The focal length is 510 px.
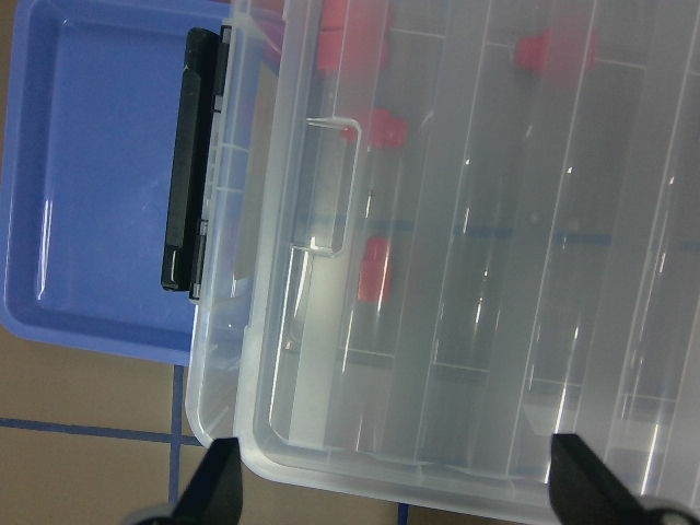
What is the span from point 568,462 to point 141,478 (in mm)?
514

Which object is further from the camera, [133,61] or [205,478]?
[133,61]

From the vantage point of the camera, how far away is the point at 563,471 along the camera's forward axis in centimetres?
13.6

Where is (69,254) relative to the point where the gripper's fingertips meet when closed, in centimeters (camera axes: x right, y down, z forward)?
(-29.5, -6.6, 34.1)

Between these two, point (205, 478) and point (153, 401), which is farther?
point (153, 401)

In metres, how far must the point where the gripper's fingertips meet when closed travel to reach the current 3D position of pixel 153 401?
0.42

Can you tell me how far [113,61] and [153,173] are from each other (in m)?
0.11

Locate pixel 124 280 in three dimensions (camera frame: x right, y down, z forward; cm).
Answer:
(-22.9, 1.9, 50.1)

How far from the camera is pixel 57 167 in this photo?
492 mm

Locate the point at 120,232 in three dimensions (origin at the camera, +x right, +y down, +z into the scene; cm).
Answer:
(-23.0, -2.9, 49.7)

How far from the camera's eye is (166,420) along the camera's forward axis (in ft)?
1.70

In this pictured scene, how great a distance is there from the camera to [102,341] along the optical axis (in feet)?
1.61

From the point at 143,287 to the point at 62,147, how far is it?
0.16 metres

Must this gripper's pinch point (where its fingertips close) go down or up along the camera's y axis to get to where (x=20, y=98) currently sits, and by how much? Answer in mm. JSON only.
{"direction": "up", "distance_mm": 210}

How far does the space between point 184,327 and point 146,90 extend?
0.23 metres

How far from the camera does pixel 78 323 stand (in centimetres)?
50.1

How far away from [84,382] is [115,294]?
0.10 metres

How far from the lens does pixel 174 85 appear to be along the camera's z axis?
47.8 centimetres

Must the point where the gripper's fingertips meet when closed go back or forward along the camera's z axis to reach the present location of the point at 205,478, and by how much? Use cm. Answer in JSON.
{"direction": "back", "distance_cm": 3.9}

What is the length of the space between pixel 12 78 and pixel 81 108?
0.207 feet

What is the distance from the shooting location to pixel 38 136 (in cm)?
48.3

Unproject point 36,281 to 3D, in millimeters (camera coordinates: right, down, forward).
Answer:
(-317, 20, 503)

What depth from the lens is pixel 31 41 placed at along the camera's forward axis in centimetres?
46.5

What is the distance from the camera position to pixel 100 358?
512mm
